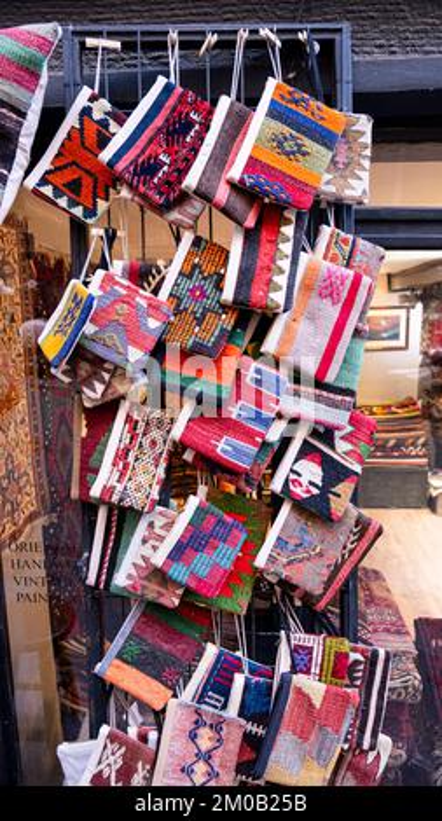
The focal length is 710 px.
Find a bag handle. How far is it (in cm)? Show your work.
Location: (238, 60)
Opposite edges: (233, 98), (243, 28)
Apparent size = sqrt((243 - 233)^2 + (98 - 28)^2) = 71 px
Physical size ≈ 14.1 cm
Distance = focal length * physical size / apparent size = 710 * 14.1 / 71 = 141.0 cm
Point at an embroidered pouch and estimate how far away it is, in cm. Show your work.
Location: (79, 159)
Opposite edges: (67, 210), (93, 91)
Apparent size = sqrt((93 - 67)^2 + (210 - 91)^2) = 122 px
Physical size ≈ 23.9 cm
Distance = focal length * physical size / apparent size = 710 * 23.9 / 122 = 139.1 cm
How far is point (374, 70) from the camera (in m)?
1.573
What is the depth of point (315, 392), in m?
1.466
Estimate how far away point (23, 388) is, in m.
1.759
